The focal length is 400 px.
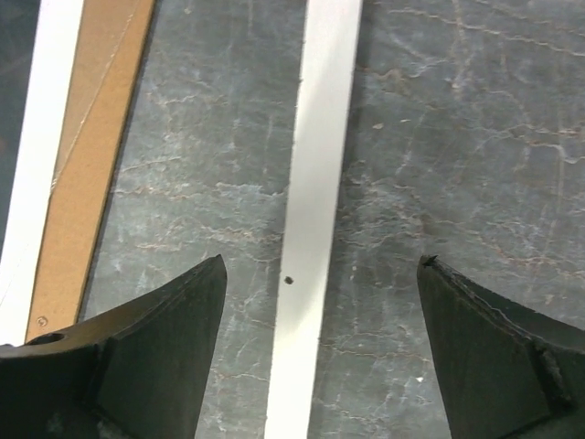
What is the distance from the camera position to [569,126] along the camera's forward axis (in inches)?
6.66

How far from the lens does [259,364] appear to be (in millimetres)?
200

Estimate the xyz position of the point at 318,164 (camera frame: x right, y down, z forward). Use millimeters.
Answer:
(12, -25, 179)

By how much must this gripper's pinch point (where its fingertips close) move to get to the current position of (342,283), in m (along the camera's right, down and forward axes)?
(0.013, 0.014, 0.040)

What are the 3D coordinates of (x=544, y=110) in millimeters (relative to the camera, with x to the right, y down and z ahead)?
(114, -49, 169)

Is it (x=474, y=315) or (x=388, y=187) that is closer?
(x=474, y=315)

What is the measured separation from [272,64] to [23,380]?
0.150 meters

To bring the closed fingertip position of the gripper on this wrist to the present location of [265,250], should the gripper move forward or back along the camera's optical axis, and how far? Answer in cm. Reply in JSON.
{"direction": "forward", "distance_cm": 3.9}

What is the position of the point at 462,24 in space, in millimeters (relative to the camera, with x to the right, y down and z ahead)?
(74, -84, 164)

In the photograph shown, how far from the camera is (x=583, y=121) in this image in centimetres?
16.8

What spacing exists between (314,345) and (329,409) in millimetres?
37

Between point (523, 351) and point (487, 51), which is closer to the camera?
point (523, 351)

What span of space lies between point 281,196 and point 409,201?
0.193 feet

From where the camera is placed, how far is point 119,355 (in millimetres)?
75

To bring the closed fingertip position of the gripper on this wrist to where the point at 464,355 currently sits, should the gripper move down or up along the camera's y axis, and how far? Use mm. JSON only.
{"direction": "down", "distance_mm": 17}

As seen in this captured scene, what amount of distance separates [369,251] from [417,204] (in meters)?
0.031

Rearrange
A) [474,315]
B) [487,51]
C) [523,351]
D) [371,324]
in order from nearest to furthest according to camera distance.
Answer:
[523,351] → [474,315] → [487,51] → [371,324]

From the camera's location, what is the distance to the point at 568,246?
0.590ft

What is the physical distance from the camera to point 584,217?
17.7 cm

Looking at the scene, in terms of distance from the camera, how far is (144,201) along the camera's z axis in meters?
0.187

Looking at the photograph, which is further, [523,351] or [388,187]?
[388,187]

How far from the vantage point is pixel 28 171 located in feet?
0.601

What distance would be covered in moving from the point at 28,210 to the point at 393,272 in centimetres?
16.9

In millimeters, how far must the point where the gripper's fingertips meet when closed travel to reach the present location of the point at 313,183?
46

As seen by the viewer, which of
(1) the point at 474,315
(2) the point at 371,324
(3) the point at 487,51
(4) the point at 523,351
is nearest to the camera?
(4) the point at 523,351

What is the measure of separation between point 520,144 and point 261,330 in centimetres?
15.1

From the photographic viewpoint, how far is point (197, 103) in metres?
0.177
